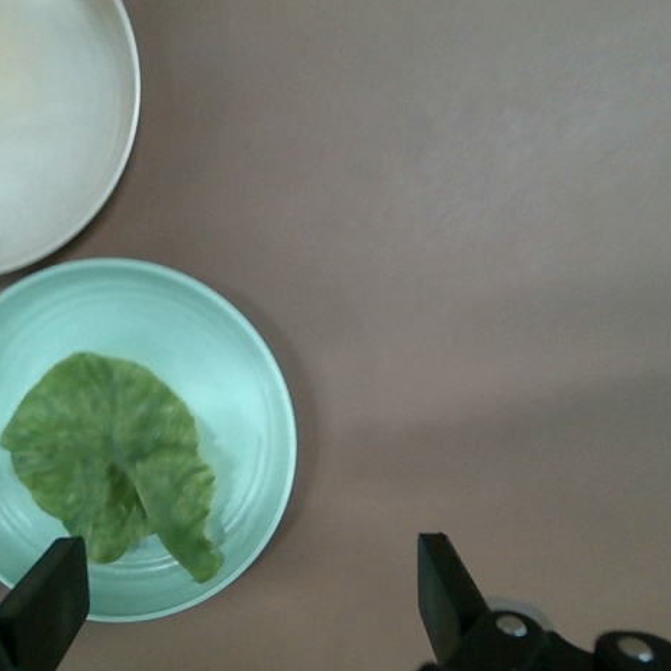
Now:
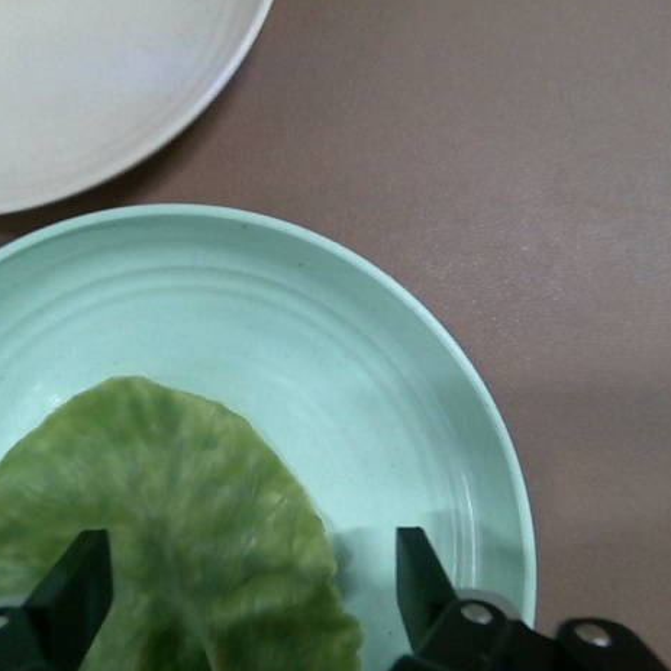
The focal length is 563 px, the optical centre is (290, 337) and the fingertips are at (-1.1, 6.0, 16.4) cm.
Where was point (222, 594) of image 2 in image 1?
[141, 457]
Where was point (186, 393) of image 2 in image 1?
[114, 358]
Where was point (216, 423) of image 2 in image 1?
[132, 373]
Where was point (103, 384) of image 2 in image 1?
[70, 356]
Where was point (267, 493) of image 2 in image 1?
[165, 407]
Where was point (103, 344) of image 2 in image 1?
[68, 332]
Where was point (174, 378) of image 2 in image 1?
[109, 348]
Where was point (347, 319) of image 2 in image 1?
[199, 311]
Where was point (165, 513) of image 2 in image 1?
[111, 420]
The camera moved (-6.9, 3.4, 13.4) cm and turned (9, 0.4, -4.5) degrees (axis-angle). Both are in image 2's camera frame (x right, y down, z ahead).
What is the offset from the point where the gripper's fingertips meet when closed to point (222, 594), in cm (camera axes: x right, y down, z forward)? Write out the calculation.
In image 1: (141, 457)
Lens distortion: small
Without the rotation = (141, 457) rotated by (-9, -0.4, 4.5) degrees = (117, 541)
Disparity in x = 117 - 222 = -105 px
Pixels from centre = 117 - 290 = -173 px
Depth = (focal length × move right - pixels from centre × move ahead) / disparity = (563 × (-6.9) - (-173) × 13.4) / (-105) = (-3884.7 - (-2318.2)) / (-105) = -1566.5 / (-105) = 14.9 cm
Right of the camera = (x - centre x) × depth / focal length = (222 - 290) × 14.9 / 563 = -1.8 cm
Down from the camera = (y - centre y) × depth / focal length = (594 - 337) × 14.9 / 563 = 6.8 cm
Offset = (right, down, depth) - fingertips = (-1.8, 6.8, 14.9) - (-1.1, 6.0, 16.4) = (-0.7, 0.8, -1.5) cm
Between the fingers? yes
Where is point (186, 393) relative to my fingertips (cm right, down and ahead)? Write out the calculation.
In image 1: (114, 358)
Lens distortion: small
Without the rotation = (114, 358) rotated by (-9, -0.4, 4.5) degrees = (102, 433)
Disparity in x = 102 - 186 = -84 px
Pixels from centre = 102 - 290 = -188 px
Depth = (focal length × move right - pixels from centre × move ahead) / disparity = (563 × (-6.9) - (-188) × 13.4) / (-84) = (-3884.7 - (-2519.2)) / (-84) = -1365.5 / (-84) = 16.3 cm
Right of the camera = (x - centre x) × depth / focal length = (186 - 290) × 16.3 / 563 = -3.0 cm
Down from the camera = (y - centre y) × depth / focal length = (393 - 337) × 16.3 / 563 = 1.6 cm
Offset = (right, down, depth) - fingertips = (-3.0, 1.6, 16.3) - (-1.1, 6.0, 16.4) = (-1.9, -4.4, -0.1) cm
Between the fingers? no
